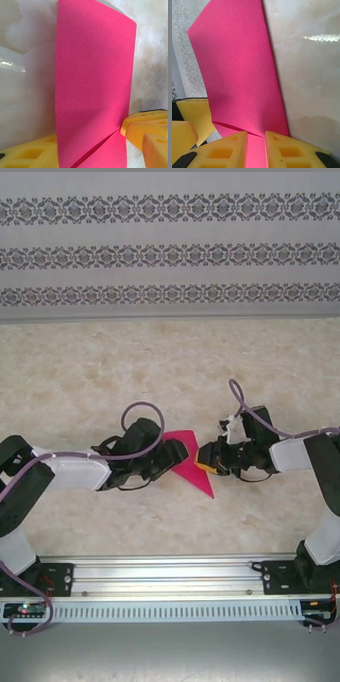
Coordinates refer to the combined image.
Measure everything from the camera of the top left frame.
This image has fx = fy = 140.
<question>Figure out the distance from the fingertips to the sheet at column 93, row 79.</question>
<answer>4.1 cm</answer>
